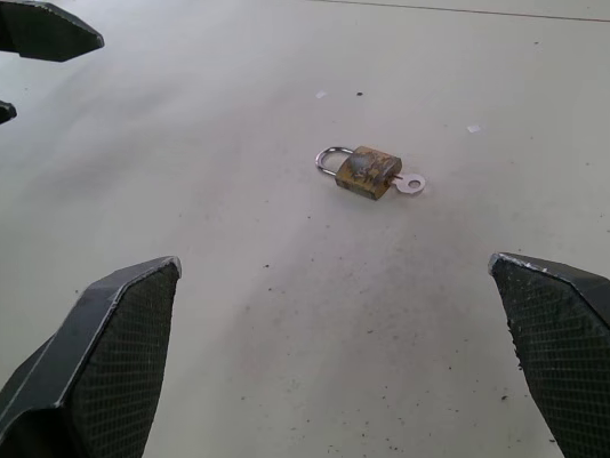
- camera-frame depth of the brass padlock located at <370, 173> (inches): 8.0
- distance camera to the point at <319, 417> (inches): 5.7
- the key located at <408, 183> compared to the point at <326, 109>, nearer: key located at <408, 183>
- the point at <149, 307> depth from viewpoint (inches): 3.2
